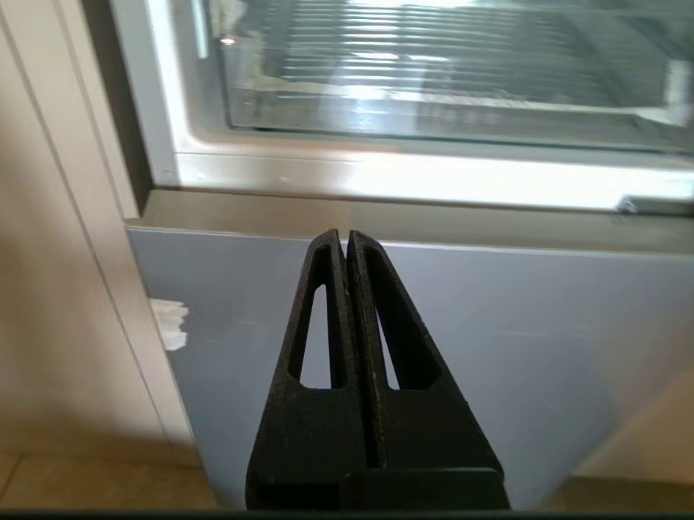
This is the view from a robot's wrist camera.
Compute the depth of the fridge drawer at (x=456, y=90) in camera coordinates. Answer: Maybe 47 centimetres.
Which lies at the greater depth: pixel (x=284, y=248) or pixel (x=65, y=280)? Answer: That's pixel (x=65, y=280).
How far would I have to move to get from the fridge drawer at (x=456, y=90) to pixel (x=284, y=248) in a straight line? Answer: Around 23 centimetres.
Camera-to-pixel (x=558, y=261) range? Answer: Roughly 46 centimetres from the viewpoint.
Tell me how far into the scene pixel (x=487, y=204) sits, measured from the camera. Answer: Around 49 centimetres.
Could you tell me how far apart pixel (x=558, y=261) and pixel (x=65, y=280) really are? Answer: About 58 centimetres apart.
